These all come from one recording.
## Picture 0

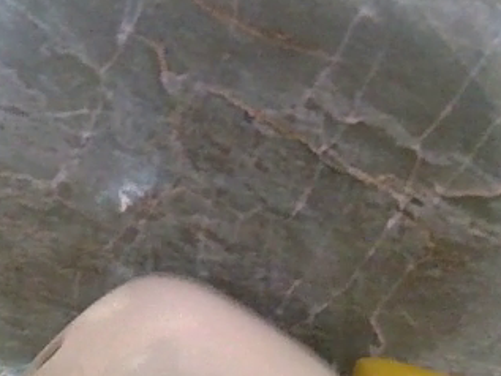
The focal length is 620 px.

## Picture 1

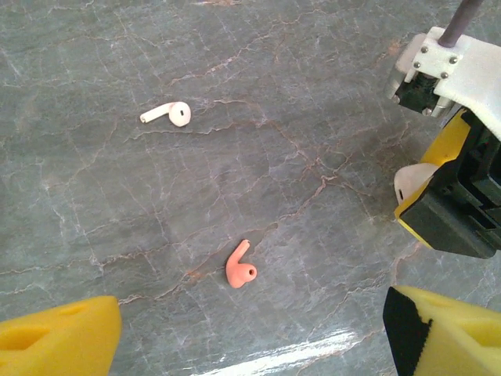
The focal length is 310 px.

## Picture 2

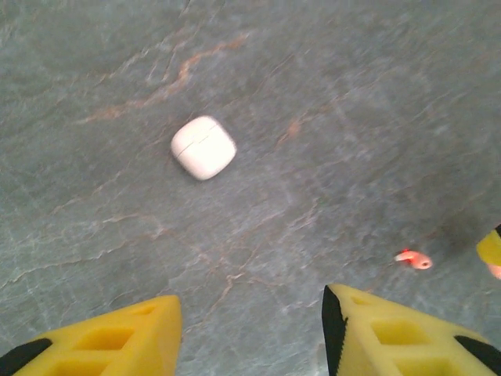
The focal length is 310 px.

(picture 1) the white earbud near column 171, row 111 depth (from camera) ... 211 mm
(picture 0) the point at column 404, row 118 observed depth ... 76 mm
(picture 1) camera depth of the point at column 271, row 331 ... 216 mm
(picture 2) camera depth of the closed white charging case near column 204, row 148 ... 239 mm
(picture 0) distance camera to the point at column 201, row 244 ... 86 mm
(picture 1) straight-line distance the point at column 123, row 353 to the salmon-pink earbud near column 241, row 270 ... 87 mm
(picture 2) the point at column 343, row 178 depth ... 304 mm
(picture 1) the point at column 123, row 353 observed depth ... 187 mm
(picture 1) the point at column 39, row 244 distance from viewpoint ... 181 mm
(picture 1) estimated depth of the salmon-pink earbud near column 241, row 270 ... 201 mm
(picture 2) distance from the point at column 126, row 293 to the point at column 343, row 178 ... 217 mm
